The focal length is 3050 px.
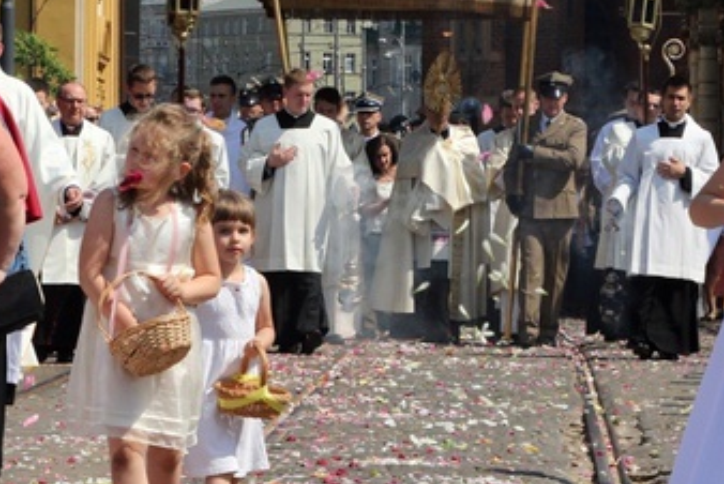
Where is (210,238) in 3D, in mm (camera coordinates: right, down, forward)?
(-514, -11, 10383)

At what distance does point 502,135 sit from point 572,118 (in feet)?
5.42

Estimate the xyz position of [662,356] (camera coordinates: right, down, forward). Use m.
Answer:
(2.31, 0.88, 23.47)

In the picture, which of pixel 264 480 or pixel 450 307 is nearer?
pixel 264 480

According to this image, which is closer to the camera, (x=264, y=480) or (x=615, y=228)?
(x=264, y=480)

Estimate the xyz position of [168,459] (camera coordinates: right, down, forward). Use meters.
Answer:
(-0.65, 0.73, 10.27)

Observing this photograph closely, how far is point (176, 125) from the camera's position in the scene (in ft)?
33.8

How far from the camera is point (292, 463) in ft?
46.7

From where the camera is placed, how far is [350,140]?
2747 centimetres

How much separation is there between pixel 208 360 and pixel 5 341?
1.57 meters

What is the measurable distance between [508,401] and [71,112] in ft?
16.4

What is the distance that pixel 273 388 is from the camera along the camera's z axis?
10699 mm

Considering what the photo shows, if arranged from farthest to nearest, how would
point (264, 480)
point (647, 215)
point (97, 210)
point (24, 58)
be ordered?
1. point (24, 58)
2. point (647, 215)
3. point (264, 480)
4. point (97, 210)

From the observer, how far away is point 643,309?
77.8 feet

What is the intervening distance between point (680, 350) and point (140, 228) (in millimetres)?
13679

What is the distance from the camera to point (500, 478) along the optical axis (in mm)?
13693

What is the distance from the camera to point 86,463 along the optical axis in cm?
1402

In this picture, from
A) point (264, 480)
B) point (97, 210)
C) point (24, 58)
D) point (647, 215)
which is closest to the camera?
point (97, 210)

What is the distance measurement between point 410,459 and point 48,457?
67.3 inches

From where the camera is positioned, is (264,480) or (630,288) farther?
(630,288)

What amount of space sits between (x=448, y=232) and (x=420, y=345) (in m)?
1.57

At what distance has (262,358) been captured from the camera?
35.4ft

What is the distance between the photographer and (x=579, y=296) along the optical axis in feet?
95.1
